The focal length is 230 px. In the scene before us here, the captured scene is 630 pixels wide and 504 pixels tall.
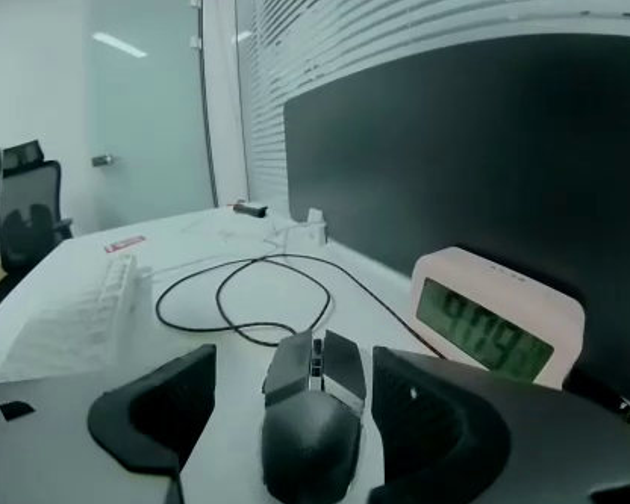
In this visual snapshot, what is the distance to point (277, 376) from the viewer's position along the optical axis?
132 millimetres

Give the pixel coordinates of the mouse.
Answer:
[309, 429]

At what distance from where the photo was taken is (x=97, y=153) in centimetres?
109.3

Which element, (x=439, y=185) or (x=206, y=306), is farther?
(x=206, y=306)

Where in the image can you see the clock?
(494,332)

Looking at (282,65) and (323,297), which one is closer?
(323,297)

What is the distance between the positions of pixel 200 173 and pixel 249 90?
1.059m

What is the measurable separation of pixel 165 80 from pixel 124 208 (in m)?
0.969

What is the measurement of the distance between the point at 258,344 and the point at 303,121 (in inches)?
13.21

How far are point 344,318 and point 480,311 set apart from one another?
122 millimetres

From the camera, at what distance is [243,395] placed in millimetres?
147

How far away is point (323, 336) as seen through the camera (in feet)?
0.670

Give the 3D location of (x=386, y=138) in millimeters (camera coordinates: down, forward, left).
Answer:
(-122, 231, -81)

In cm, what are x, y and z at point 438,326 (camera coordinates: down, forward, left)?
(6.1, 17.8, -10.3)

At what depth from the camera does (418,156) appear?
0.208 m

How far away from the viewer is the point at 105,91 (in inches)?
37.14

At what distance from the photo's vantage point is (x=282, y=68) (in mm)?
445

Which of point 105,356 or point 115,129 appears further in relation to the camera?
point 115,129

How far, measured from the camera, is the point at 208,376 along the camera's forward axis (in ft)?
0.254
